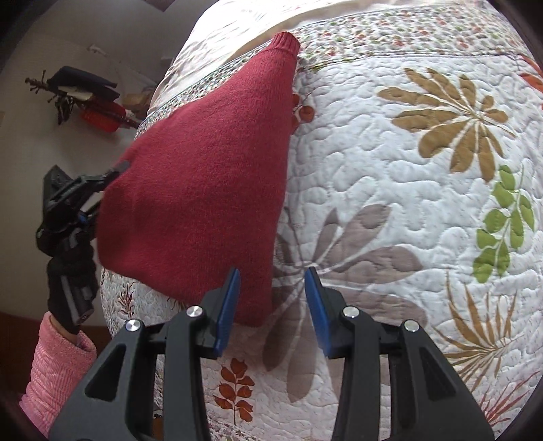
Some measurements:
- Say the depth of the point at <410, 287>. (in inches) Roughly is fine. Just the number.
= 4
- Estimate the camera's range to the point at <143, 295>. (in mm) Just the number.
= 290
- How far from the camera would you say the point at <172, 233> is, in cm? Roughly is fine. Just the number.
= 17
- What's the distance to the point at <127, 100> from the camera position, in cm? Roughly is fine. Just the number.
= 152
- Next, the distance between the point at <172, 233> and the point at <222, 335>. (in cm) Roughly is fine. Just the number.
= 12
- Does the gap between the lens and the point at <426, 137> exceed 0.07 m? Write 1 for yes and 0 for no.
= 1
